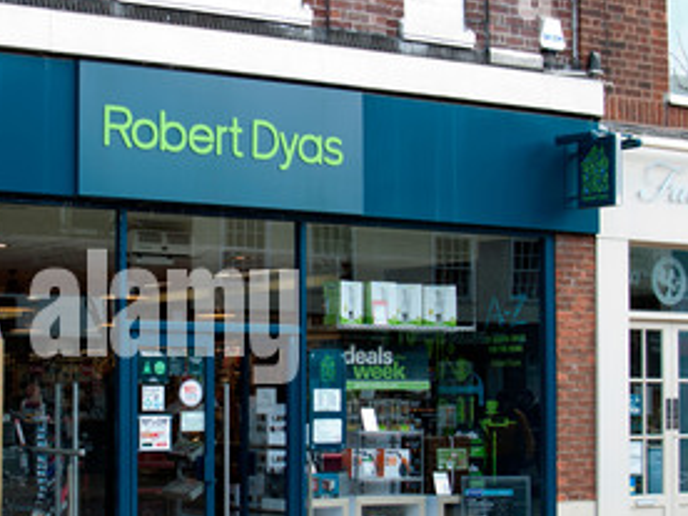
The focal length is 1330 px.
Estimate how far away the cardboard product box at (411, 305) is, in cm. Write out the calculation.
Endpoints: (410, 283), (410, 327)
Real size ≈ 40.8 cm
Apparent size = 327 - 283 = 44 px
Distance from the camera = focal length × real size / apparent size = 1330 × 40.8 / 44 = 1233.3 cm
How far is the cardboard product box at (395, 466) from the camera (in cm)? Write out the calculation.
Endpoints: (396, 448), (396, 480)
Real size ≈ 30.4 cm
Apparent size = 480 - 448 = 32 px
Distance from the camera = focal length × real size / apparent size = 1330 × 30.4 / 32 = 1263.5 cm
